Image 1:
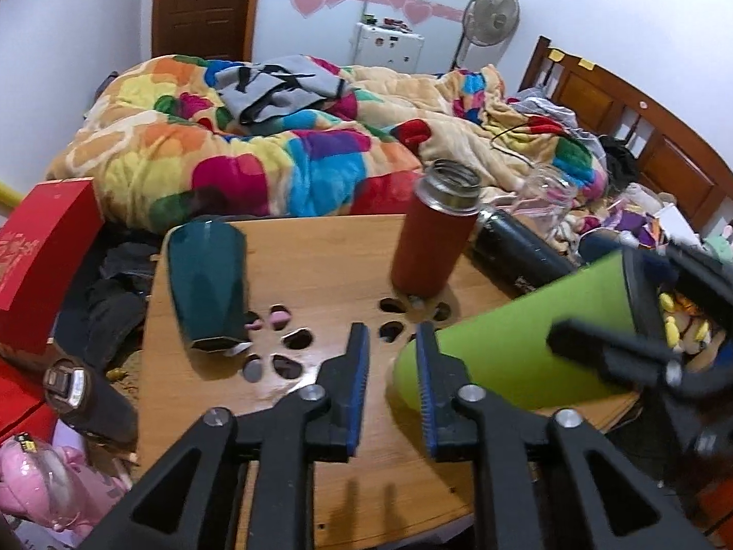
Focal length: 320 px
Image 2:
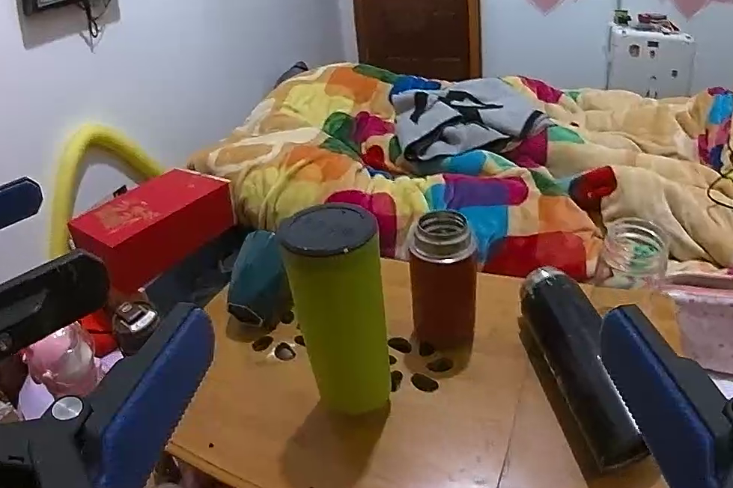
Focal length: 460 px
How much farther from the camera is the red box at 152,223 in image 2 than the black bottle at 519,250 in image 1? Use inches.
12.5
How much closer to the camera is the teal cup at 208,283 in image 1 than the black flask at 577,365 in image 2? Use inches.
5.3
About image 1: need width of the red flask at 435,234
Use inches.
2.3
